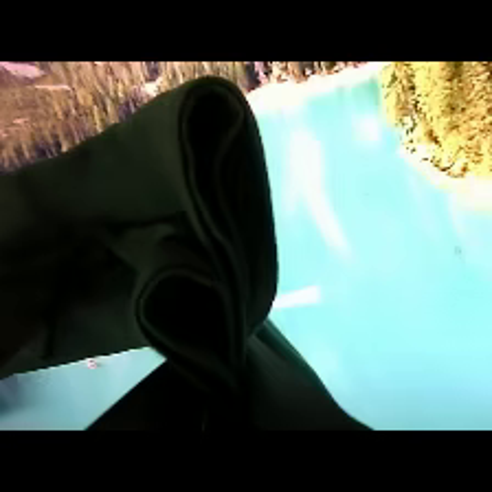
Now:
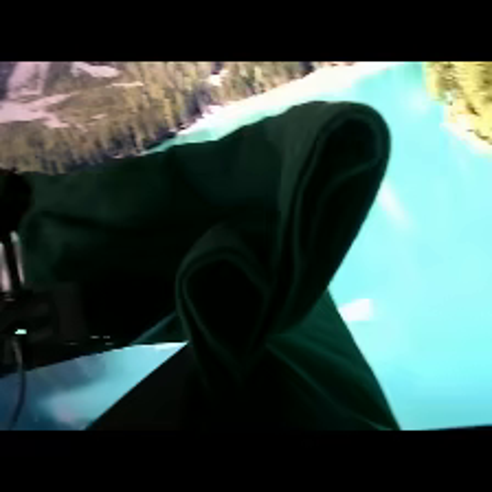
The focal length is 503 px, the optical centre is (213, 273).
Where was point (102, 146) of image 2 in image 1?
[23, 154]
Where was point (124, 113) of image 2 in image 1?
[48, 118]
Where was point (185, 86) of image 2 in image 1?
[116, 93]
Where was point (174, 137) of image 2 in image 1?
hidden
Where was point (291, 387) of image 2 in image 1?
on the gripper
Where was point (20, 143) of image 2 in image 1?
out of view
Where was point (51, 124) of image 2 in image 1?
out of view
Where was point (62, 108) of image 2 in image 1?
out of view
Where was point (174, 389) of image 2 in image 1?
on the gripper
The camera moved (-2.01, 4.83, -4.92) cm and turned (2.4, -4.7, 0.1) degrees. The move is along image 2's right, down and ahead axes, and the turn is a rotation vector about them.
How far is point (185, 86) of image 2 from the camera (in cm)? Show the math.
Same point in image 1: (116, 93)
Lens distortion: small
With the camera's turn undone = (116, 93) rotated by (-2.4, 4.7, -0.1) degrees = (159, 119)
Disparity in y = 119 - 86 = 33 px
Pixels from centre = 119 - 273 = -154 px
Depth = (focal length * move down - pixels from centre * move ahead) / disparity = (503 * 4.83 - (-154) * (-4.92)) / 33 = (2429.49 - 757.68) / 33 = 1671.81 / 33 = 50.7 cm
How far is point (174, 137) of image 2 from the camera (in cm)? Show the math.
Same point in image 1: hidden, so can't triangulate
Estimated depth ≈ 52.8 cm
